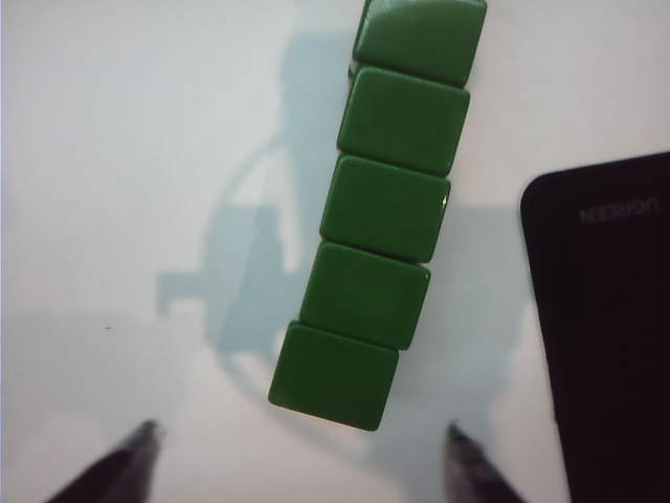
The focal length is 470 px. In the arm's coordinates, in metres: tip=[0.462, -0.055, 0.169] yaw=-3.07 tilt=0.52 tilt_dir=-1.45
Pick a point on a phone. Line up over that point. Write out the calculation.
Phone: pixel (597, 220)
Spot straight below the gripper: (325, 358)
Gap right in the picture ≈ 0.118 m
Gap up in the picture ≈ 0.058 m
Picture right, in the arm's axes = (cos(yaw), sin(yaw)) = (cos(-3.07), sin(-3.07)) = (-0.997, -0.072)
Picture up, in the arm's axes = (-sin(yaw), cos(yaw)) = (0.072, -0.997)
Move = gap right × picture right + gap up × picture up = 0.118 × (-0.997, -0.072) + 0.058 × (0.072, -0.997) = (-0.113, -0.066) m
Target = tip + move = (0.462, -0.055) + (-0.113, -0.066) = (0.349, -0.121) m
Distance to move = √((-0.113)² + (-0.066)²) = 0.131 m
Lined up to begin with (within 0.02 m)? 0.131 ≥ 0.02, so no
